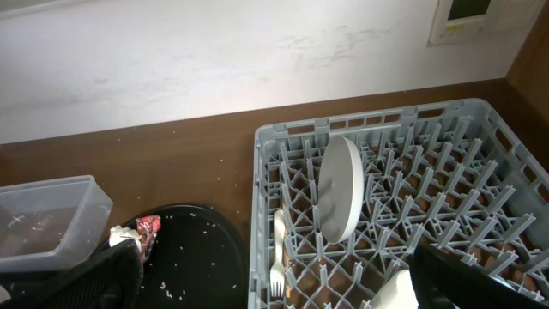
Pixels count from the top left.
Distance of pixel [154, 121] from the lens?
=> 880 millimetres
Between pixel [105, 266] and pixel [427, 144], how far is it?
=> 686 millimetres
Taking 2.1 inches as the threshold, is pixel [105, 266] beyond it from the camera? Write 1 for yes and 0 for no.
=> 1
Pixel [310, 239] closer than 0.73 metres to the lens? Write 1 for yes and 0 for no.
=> 1
